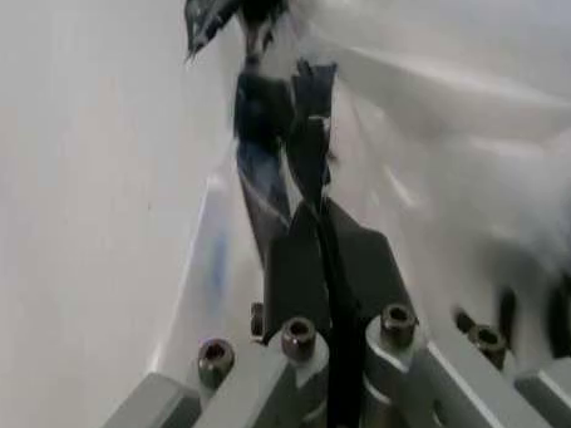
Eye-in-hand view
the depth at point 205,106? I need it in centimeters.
roughly 22.8 cm

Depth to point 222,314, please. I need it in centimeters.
roughly 23.8 cm

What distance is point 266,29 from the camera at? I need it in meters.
roughly 0.154 m

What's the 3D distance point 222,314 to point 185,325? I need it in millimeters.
roughly 33 mm

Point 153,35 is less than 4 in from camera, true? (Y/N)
N

